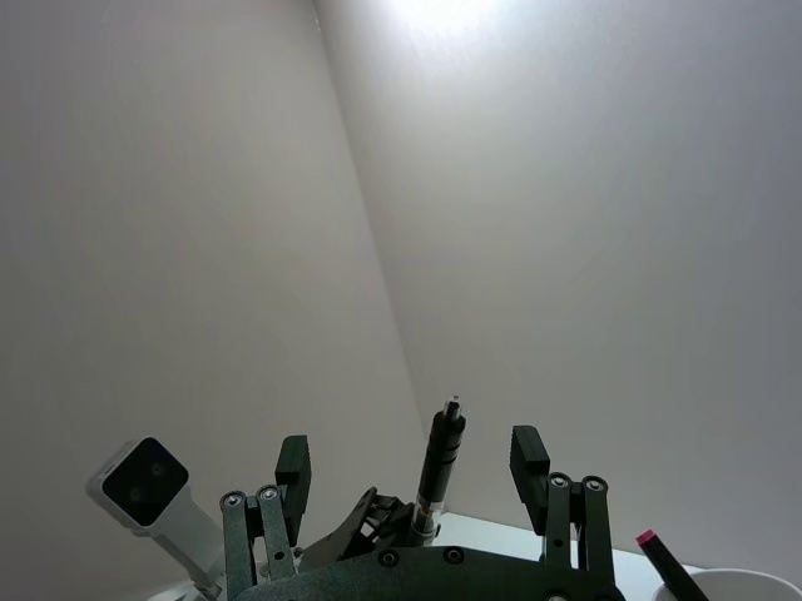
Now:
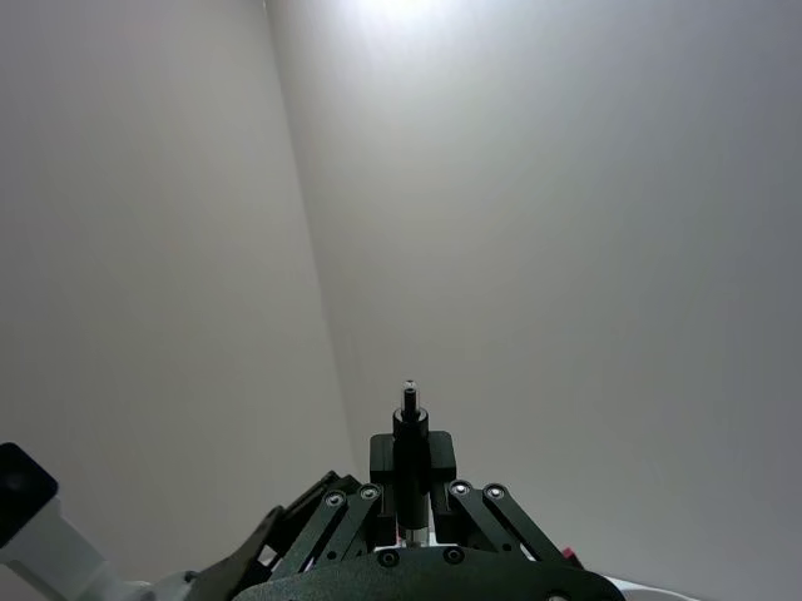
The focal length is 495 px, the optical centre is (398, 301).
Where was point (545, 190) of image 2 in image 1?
[604, 180]
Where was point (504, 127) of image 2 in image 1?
[558, 120]
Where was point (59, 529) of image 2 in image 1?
[191, 509]
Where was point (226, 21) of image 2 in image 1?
[284, 46]
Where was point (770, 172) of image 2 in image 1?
out of view
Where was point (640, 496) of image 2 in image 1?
[723, 481]
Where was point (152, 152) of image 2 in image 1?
[227, 175]
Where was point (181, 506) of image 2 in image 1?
hidden
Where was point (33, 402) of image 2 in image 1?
[145, 407]
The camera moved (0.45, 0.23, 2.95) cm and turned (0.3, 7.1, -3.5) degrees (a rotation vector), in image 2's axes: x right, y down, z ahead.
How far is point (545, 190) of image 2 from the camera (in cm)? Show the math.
Same point in image 1: (604, 180)
Lens distortion: small
Corrected for the turn = (604, 180) rotated by (-0.3, -7.1, 3.5) degrees = (542, 198)
Parallax in y = 198 − 190 = 8 px, too small to triangulate
Depth by eye ≈ 57.8 cm
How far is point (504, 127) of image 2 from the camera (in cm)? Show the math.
Same point in image 1: (558, 120)
Lens distortion: small
Corrected for the turn = (558, 120) rotated by (-0.3, -7.1, 3.5) degrees = (503, 137)
Parallax in y = 137 − 127 = 10 px
Pixels from centre = 137 − 301 = -164 px
Depth = (focal length × move down − pixels from centre × move ahead) / parallax = (495 × 0.23 − (-164) × 2.95) / 10 = (113.85 − (-483.8)) / 10 = 597.65 / 10 = 59.8 cm
